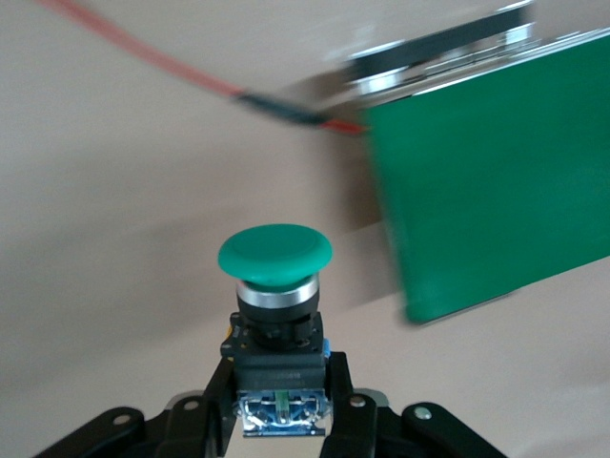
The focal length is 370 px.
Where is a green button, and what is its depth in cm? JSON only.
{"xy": [272, 255], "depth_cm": 12.6}
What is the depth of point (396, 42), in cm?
24.6
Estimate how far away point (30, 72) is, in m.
0.21
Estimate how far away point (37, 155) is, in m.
0.23
